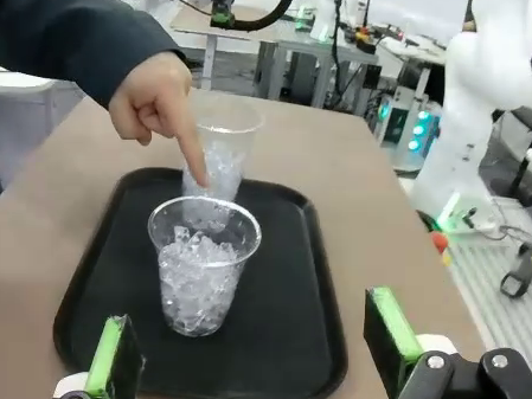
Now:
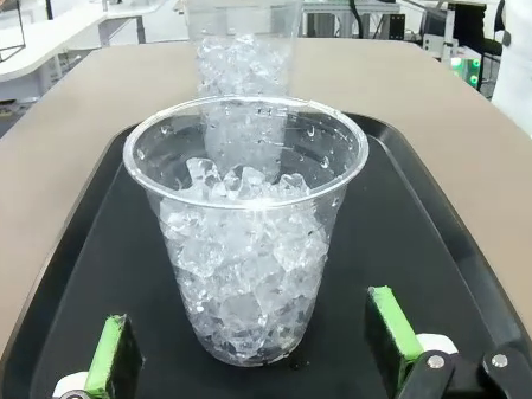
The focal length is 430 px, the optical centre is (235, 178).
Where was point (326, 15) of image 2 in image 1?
[309, 56]
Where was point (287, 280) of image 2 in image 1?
[214, 295]
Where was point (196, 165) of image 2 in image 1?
[178, 230]
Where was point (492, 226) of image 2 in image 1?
[357, 283]
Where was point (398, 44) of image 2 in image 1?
[353, 118]
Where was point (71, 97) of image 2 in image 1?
[84, 128]
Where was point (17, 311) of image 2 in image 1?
[56, 289]
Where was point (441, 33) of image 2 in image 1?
[413, 87]
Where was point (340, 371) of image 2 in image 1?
[237, 347]
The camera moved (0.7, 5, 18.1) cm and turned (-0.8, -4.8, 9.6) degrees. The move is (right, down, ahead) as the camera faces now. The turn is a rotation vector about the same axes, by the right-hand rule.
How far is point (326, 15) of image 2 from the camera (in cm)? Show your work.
Same point in image 1: (309, 56)
Lens distortion: too large to triangulate
Estimated depth ≈ 241.9 cm
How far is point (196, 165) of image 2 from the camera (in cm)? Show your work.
Same point in image 1: (178, 230)
Lens distortion: small
With the camera's turn undone = (178, 230) rotated by (0.8, 4.8, -9.6) degrees = (223, 229)
Shift in y = 229 - 165 = 64 px
Pixels from centre = 229 - 178 = 51 px
Depth = (focal length · move down - pixels from centre · move ahead) / shift = (430 · 5 - 51 · 18.1) / 64 = (2150 - 923.1) / 64 = 1226.9 / 64 = 19.2 cm
